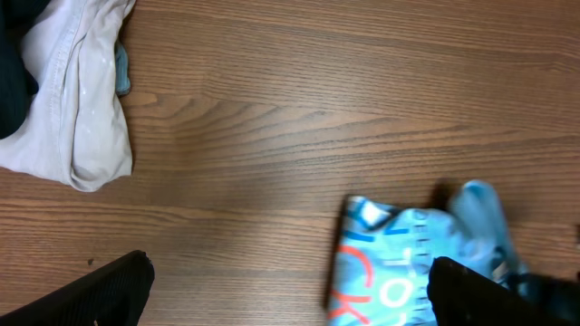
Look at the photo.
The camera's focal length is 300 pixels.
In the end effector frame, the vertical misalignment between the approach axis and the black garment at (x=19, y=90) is 2.2 cm up.
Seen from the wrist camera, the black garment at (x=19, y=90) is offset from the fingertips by 21.8 cm left.
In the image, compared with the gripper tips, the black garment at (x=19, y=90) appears higher.
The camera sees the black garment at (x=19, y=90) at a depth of 23.4 cm.
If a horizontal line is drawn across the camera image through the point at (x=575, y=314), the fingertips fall above it.
